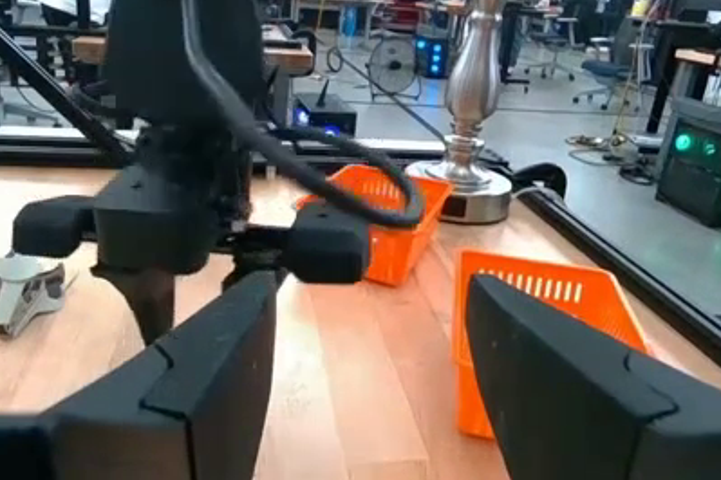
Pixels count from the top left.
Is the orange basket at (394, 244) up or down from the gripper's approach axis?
down

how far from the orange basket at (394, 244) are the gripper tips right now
14.8 inches

